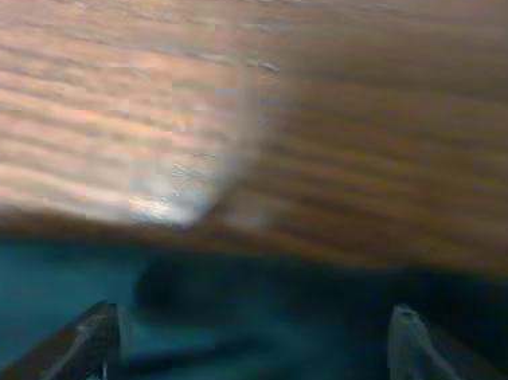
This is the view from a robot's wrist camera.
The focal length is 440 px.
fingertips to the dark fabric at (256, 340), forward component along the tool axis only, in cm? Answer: 1.5
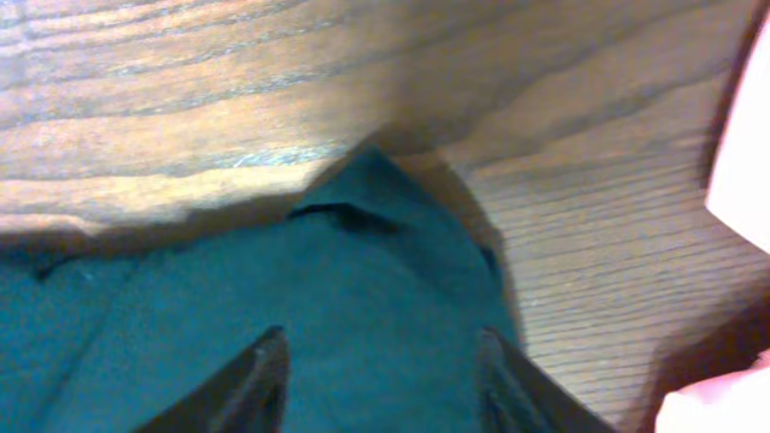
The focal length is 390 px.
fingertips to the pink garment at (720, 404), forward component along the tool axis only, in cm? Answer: 3.1
